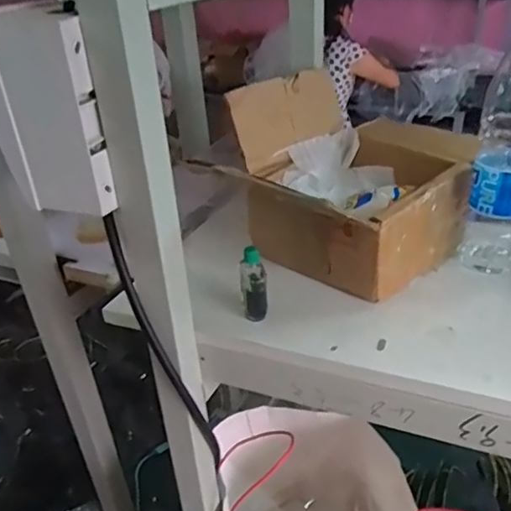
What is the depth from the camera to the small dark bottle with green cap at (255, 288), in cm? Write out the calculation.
Opposite edges: (251, 245), (255, 322)
Actual size parallel to the image plane ~ 6.7 cm
Size in the image = sqrt((255 - 251)**2 + (322 - 245)**2) = 77 px
Focal length ~ 570 px
Depth = focal length * actual size / size in the image = 570 * 6.7 / 77 = 49.6 cm
